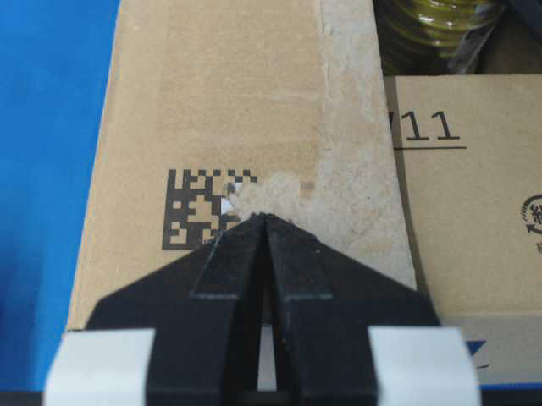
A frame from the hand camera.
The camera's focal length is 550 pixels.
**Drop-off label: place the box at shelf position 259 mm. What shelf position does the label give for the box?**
The label gives a shelf position of 259 mm.

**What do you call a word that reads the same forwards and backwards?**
A palindrome

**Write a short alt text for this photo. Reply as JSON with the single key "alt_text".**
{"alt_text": "A dark gripper with pale pads reaching over cardboard boxes on a blue surface"}

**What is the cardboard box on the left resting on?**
It is resting on a blue surface.

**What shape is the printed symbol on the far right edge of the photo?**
Round, with curved arrows

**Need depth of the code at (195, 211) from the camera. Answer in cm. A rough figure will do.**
17 centimetres

